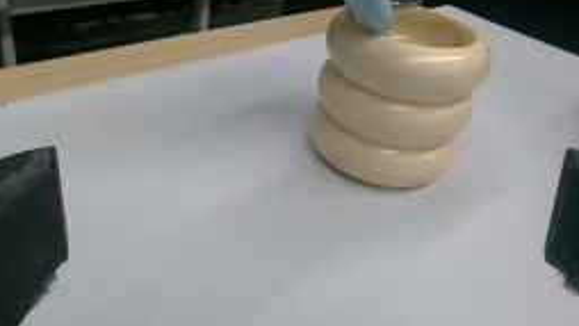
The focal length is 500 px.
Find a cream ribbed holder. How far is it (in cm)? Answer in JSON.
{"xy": [402, 78], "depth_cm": 28.2}
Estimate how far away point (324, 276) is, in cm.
25.9
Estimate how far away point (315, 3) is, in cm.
170.2
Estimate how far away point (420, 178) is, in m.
0.320
